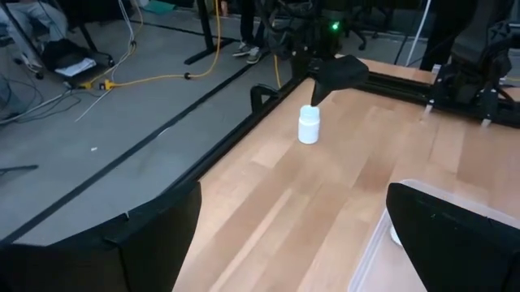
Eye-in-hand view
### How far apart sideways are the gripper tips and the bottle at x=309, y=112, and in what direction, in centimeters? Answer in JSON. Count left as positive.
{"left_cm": -7.8}

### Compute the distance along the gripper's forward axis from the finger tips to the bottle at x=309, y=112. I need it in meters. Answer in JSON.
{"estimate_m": 0.394}

